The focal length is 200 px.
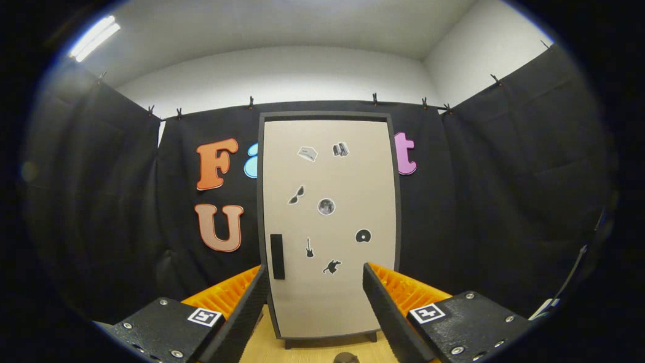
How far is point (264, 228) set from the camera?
49.8cm

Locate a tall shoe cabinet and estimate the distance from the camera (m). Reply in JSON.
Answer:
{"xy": [329, 224], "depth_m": 0.513}

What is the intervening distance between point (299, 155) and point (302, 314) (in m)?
0.533

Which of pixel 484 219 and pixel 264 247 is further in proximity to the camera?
pixel 484 219

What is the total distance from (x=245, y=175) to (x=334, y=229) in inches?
28.61

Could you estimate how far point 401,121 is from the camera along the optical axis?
119.4cm

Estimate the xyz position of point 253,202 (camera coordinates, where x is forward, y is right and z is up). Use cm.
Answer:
(102.7, -36.7, -12.6)

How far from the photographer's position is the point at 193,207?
996mm

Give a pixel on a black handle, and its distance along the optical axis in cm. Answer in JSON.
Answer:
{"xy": [277, 256], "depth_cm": 47.7}

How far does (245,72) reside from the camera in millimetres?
1577

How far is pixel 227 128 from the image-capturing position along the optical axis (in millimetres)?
1100

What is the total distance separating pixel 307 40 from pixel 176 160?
6.143ft

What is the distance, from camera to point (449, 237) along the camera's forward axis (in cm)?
106.0

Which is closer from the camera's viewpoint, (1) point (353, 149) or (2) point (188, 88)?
(1) point (353, 149)

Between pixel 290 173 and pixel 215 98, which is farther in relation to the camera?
pixel 215 98

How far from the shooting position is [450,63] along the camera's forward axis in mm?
1435

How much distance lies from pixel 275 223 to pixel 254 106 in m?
0.977

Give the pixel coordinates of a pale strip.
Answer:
(541, 309)

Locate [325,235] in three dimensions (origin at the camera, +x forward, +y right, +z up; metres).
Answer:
(0.508, 0.009, -0.160)

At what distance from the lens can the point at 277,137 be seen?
538 millimetres
